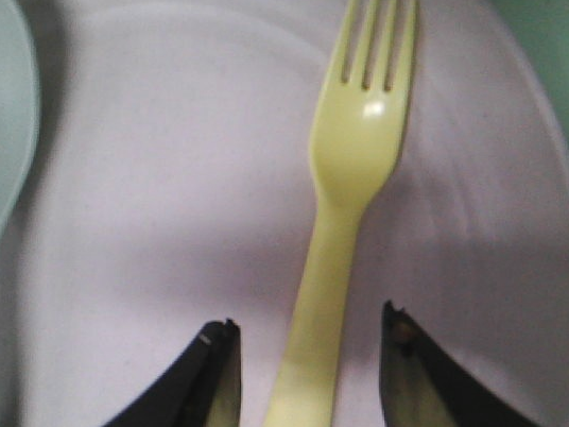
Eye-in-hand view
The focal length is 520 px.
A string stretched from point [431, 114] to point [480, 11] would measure 0.030 m.
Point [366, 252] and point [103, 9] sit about 0.103 m from each other.
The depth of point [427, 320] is 0.152 m.
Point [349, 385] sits 0.162 m from the camera.
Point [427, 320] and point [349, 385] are 0.032 m apart.
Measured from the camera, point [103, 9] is 0.151 m away.
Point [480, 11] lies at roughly 0.141 m from the camera.
